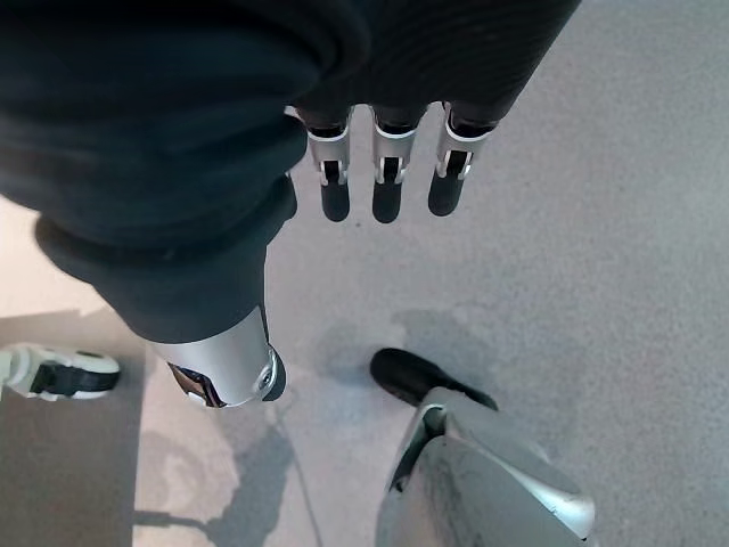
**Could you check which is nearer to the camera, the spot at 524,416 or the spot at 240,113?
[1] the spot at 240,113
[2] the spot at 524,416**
[1]

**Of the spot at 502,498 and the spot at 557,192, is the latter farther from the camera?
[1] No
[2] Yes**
[2]

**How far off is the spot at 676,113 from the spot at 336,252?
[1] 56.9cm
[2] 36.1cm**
[1]

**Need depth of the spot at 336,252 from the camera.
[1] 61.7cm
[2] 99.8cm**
[1]

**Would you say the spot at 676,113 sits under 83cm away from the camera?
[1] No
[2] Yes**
[2]

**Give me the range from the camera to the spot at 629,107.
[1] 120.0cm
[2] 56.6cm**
[2]

